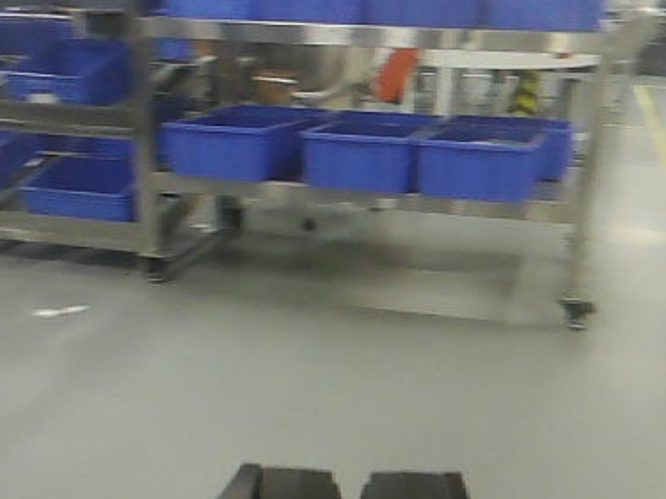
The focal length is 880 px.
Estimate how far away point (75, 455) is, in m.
1.996
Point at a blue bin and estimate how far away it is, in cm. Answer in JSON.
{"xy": [526, 0], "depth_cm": 251.8}
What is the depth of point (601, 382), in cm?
235.1
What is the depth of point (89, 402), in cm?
223.3
